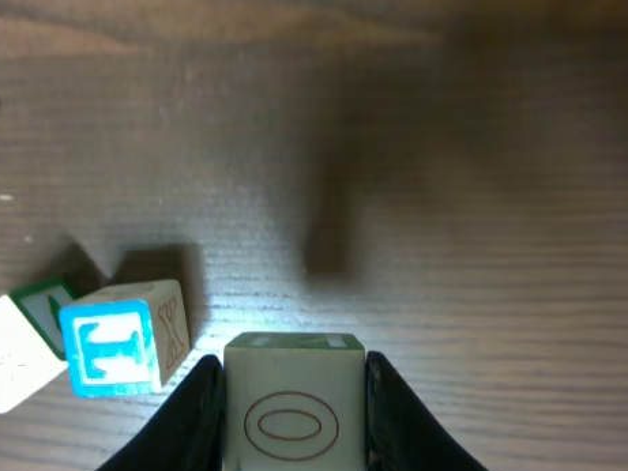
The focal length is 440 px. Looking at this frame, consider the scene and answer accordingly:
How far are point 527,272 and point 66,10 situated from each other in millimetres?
188

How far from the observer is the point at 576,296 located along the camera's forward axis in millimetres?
157

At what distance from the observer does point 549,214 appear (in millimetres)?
154

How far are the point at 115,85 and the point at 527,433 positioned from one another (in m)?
0.194

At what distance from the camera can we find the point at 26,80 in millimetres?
156

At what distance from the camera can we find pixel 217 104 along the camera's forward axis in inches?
6.07

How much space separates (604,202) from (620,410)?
7.3 centimetres

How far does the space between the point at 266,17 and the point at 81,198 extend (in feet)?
0.309

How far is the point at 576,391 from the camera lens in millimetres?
160

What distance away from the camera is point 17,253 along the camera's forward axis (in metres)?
0.163

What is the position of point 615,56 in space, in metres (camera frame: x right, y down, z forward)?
(0.097, -0.058, 0.148)

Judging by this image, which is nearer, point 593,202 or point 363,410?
point 363,410

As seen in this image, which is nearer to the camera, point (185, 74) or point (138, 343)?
point (138, 343)

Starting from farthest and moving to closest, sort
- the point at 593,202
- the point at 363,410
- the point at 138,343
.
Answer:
the point at 593,202
the point at 138,343
the point at 363,410

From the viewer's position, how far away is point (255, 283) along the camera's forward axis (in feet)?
0.527

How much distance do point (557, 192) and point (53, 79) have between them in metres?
0.182

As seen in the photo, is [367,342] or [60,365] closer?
[60,365]

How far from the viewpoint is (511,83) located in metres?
0.150

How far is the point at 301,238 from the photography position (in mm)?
158

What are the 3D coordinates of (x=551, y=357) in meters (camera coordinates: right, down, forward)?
(0.083, 0.043, 0.159)

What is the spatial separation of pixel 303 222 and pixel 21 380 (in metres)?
0.107

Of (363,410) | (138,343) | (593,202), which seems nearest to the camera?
(363,410)

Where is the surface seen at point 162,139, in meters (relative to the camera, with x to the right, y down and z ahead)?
(-0.055, -0.035, 0.156)
